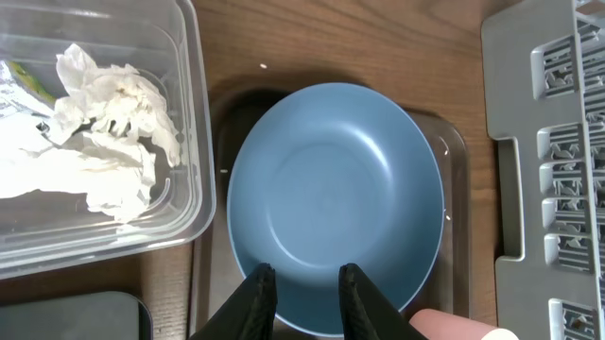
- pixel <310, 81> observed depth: 0.299 meters
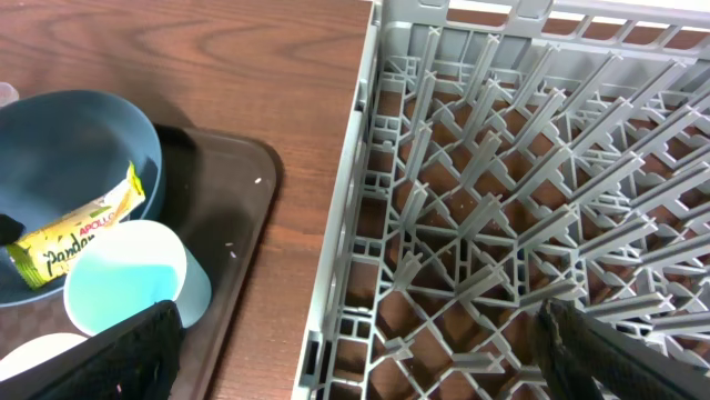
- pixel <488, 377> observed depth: 0.284 meters
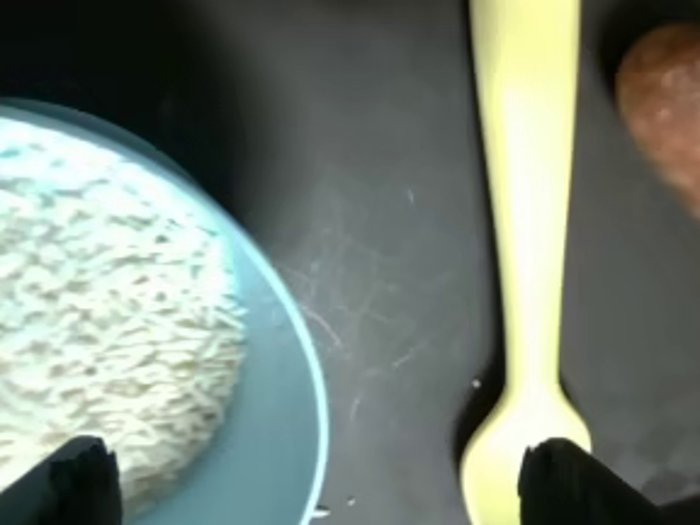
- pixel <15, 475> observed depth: 0.167 meters
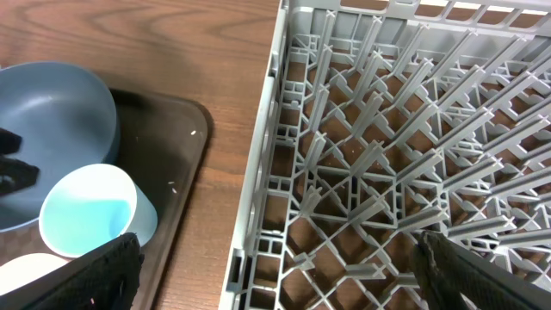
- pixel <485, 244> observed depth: 0.291 meters
